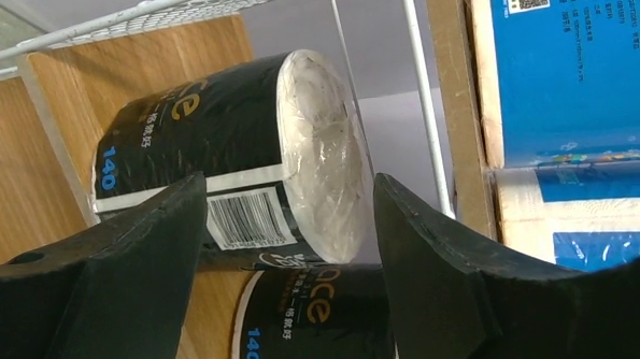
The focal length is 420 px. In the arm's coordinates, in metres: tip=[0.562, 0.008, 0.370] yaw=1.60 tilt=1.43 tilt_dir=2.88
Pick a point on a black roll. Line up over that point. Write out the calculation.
Black roll: at (231, 155)
Going straight down, the gripper lands at: (267, 184)
Offset right in the picture ≈ -0.004 m
Offset up in the picture ≈ 0.013 m
Picture right, in the arm's axes = (cos(yaw), sin(yaw)) = (cos(1.60), sin(1.60)) = (-0.029, 1.000)
Picture up, in the arm's axes = (-sin(yaw), cos(yaw)) = (-1.000, -0.029)
Move = offset right * picture right + offset up * picture up = -0.004 * (-0.029, 1.000) + 0.013 * (-1.000, -0.029) = (-0.013, -0.004) m
Goal = tip + move = (0.562, 0.008) + (-0.013, -0.004) = (0.549, 0.004) m
Length of the move = sqrt((-0.013)^2 + (-0.004)^2) = 0.014 m
Already lined up (within 0.02 m)? 0.014 < 0.02, so yes
